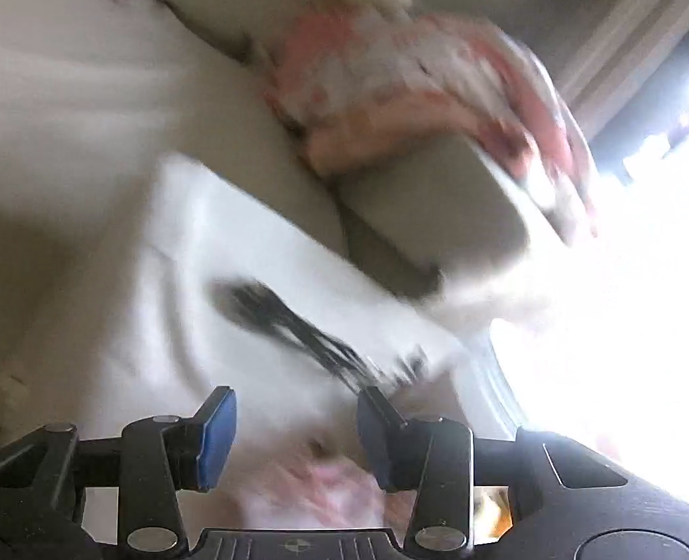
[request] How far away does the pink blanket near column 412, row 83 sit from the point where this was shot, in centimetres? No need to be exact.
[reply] Its depth is about 61 centimetres.
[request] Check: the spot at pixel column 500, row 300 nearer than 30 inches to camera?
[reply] yes
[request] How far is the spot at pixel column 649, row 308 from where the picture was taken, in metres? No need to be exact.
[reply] Approximately 2.25 metres.
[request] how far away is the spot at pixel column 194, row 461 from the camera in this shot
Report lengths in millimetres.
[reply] About 89 millimetres.
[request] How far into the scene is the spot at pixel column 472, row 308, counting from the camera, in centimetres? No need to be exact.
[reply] That's 43 centimetres.
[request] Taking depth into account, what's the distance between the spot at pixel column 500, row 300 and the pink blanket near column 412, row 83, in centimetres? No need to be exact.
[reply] approx 33 centimetres
